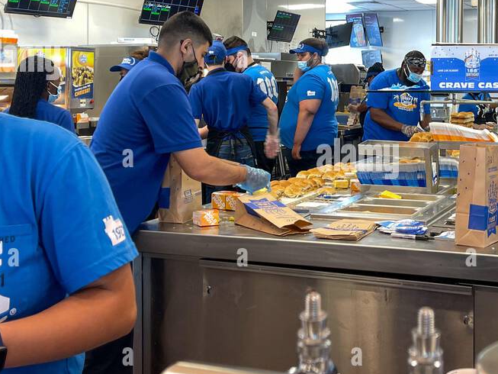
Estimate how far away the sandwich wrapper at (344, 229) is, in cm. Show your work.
Edges: (311, 229), (375, 229)
Actual span ≈ 25.1 cm
Apparent span = 375 − 311 = 64 px
Focal length ≈ 730 px
Depth = focal length × actual span ÷ apparent span = 730 × 25.1 ÷ 64 = 286.3 cm
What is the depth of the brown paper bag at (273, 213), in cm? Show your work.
Edges: (235, 205), (312, 227)
Actual span ≈ 32.6 cm
Apparent span = √((312 − 235)² + (227 − 205)²) = 80 px
Depth = focal length × actual span ÷ apparent span = 730 × 32.6 ÷ 80 = 297.5 cm
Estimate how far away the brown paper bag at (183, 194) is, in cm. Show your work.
Edges: (173, 157), (164, 222)
Actual span ≈ 28.1 cm
Apparent span = √((173 − 164)² + (222 − 157)²) = 66 px
Depth = focal length × actual span ÷ apparent span = 730 × 28.1 ÷ 66 = 310.8 cm
